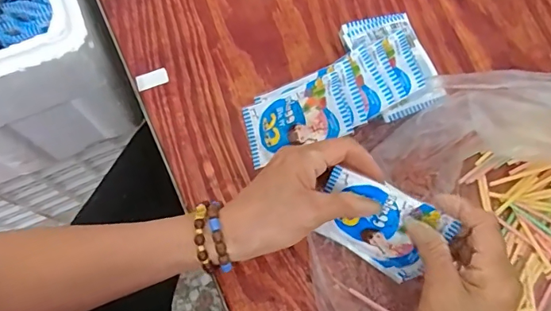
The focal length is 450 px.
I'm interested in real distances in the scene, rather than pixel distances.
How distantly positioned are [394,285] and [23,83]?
0.422 meters

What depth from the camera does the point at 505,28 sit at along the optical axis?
48.9cm

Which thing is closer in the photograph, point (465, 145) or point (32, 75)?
point (465, 145)

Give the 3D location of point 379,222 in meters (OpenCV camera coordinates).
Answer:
(0.083, 0.054, 0.364)

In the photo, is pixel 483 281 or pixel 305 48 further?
pixel 305 48

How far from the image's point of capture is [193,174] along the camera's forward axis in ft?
1.460

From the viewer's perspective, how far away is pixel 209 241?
32.8cm

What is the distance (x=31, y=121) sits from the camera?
54.1 cm

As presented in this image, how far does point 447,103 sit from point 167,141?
0.269 metres

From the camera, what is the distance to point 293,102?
0.441m

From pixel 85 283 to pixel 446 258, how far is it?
0.839 feet

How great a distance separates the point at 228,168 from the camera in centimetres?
44.5

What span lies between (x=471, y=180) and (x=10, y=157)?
1.810 feet

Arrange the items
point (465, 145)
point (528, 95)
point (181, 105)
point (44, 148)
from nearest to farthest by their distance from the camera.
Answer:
point (528, 95) < point (465, 145) < point (181, 105) < point (44, 148)

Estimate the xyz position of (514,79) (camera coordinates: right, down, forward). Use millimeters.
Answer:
(196, -63, 370)

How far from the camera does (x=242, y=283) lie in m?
0.412

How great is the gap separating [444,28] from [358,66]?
0.449 feet

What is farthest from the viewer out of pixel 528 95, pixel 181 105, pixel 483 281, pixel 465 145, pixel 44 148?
pixel 44 148

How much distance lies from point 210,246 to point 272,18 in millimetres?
274

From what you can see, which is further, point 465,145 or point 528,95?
point 465,145

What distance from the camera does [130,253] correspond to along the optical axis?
1.070 ft

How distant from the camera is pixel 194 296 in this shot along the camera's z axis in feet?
3.290

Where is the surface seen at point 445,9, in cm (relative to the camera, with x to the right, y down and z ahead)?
(18.7, -16.1, 49.6)
